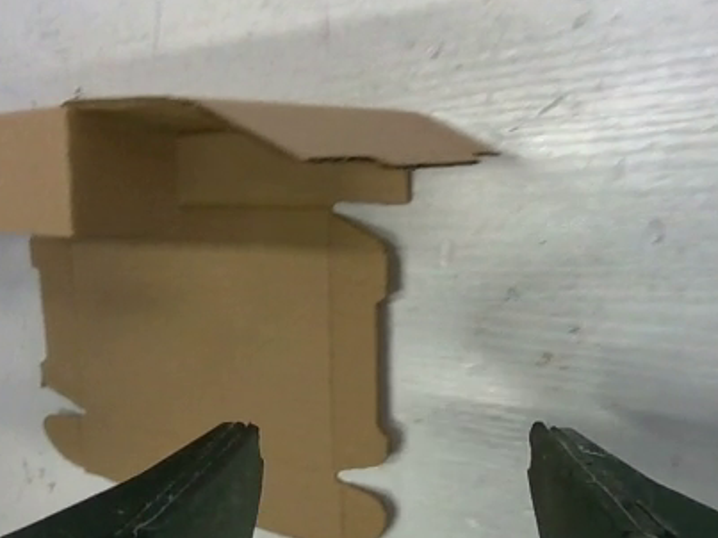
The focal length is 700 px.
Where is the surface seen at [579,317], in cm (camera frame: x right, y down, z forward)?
(5.3, 1.2, 16.6)

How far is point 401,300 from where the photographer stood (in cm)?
19.3

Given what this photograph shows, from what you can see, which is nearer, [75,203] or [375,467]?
[75,203]

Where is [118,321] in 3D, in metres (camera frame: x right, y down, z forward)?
(-0.088, 0.020, 0.261)

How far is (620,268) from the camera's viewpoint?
159 millimetres

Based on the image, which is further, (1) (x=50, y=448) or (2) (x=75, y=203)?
(1) (x=50, y=448)

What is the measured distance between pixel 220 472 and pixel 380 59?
0.393 feet

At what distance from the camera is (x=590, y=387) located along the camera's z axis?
16.6cm

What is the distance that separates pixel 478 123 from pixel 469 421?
3.04 inches

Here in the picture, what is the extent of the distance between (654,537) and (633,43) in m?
0.114

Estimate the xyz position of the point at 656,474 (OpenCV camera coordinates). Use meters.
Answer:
(0.070, 0.049, 0.159)

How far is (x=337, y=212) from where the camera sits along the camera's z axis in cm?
20.2

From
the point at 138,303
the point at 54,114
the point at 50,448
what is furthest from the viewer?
the point at 50,448

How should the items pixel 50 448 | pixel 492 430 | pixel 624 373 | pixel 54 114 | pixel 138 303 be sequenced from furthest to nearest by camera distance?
pixel 50 448, pixel 138 303, pixel 492 430, pixel 624 373, pixel 54 114

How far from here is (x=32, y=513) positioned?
31.0 cm

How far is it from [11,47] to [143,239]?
9.9 centimetres

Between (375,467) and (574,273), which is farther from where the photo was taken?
(375,467)

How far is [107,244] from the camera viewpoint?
260mm

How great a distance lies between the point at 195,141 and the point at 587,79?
122 millimetres

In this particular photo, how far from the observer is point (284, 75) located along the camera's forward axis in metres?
0.208

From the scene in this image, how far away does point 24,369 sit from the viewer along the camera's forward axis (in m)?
0.300

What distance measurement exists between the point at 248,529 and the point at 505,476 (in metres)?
0.074

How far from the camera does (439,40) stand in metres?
0.180
